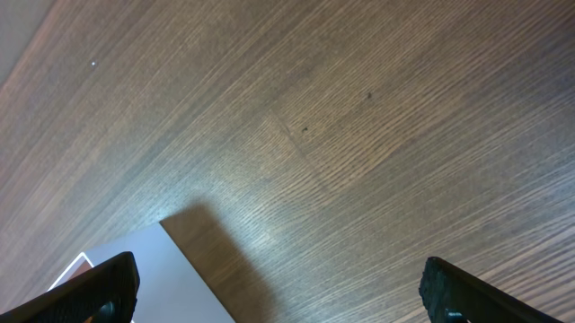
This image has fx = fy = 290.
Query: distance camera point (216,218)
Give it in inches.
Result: About 11.9 in from the camera.
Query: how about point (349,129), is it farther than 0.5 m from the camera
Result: No
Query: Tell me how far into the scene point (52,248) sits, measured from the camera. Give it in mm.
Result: 381 mm, roughly.
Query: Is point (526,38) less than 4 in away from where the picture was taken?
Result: No
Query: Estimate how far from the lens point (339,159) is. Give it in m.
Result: It's about 0.261 m away.
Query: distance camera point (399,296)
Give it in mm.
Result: Close to 255 mm.
